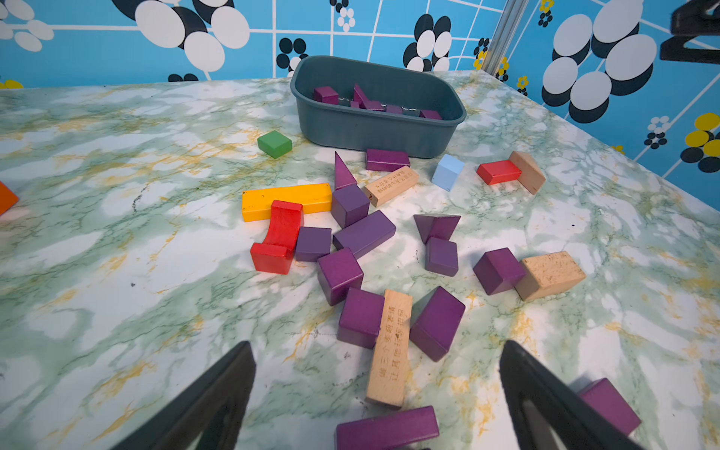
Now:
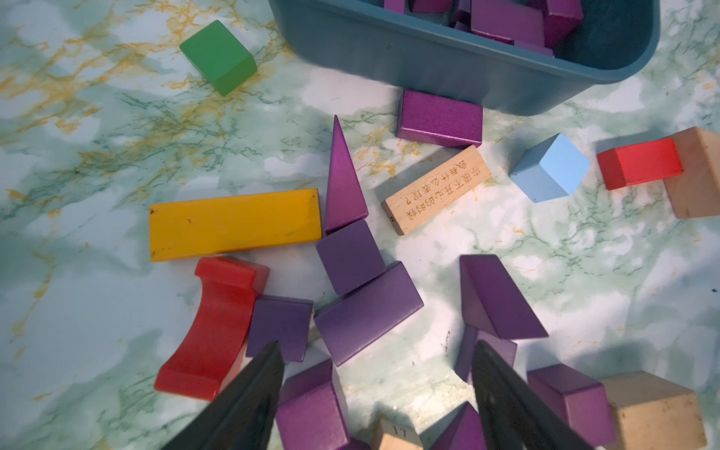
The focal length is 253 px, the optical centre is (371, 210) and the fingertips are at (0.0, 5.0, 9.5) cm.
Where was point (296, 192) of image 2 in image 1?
[318, 184]
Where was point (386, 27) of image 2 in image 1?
[354, 113]
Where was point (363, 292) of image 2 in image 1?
[360, 222]
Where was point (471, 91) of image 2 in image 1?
[399, 145]
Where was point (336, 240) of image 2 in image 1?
[343, 190]
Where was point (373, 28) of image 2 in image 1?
[347, 115]
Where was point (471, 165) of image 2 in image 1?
[407, 172]
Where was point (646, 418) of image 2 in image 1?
[541, 262]
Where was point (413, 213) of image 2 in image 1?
[381, 190]
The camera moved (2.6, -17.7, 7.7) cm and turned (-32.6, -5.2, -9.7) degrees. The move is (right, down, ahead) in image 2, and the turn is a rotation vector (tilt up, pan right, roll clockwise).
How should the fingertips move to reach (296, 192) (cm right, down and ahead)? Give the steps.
Match in image 1: (318, 184)
Lens distortion: small
With the camera's turn undone = (318, 184) rotated by (32.6, 5.2, 9.7) degrees = (352, 2)
Shift in y = 2 - 192 = -190 px
Pixels from centre = 2 - 210 = -208 px
Depth = (focal length * move down - pixels from centre * move ahead) / shift = (253 * (-17.7) - (-208) * 7.7) / (-190) = (-4478.1 - (-1601.6)) / (-190) = -2876.5 / (-190) = 15.1 cm
Right of the camera = (x - centre x) * depth / focal length = (296 - 371) * 15.1 / 253 = -4.5 cm
Down from the camera = (y - centre y) * depth / focal length = (192 - 210) * 15.1 / 253 = -1.1 cm
From the fingertips = (right, down, depth) - fingertips = (-4.5, -1.1, 15.1) - (0.0, 5.0, 9.5) = (-4.5, -6.1, 5.6) cm
Between the fingers? no
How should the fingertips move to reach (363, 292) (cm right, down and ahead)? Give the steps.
Match in image 1: (360, 222)
Lens distortion: small
With the camera's turn undone = (360, 222) rotated by (32.6, 5.2, 9.7) degrees = (395, 65)
Shift in y = 65 - 292 = -227 px
Pixels from centre = 65 - 210 = -145 px
Depth = (focal length * move down - pixels from centre * move ahead) / shift = (253 * (-17.7) - (-145) * 7.7) / (-227) = (-4478.1 - (-1116.5)) / (-227) = -3361.6 / (-227) = 14.8 cm
Right of the camera: about -0.5 cm
Down from the camera: about 4.5 cm
From the fingertips = (right, down, depth) - fingertips = (-0.5, 4.5, 14.8) - (0.0, 5.0, 9.5) = (-0.5, -0.5, 5.3) cm
Between the fingers? no
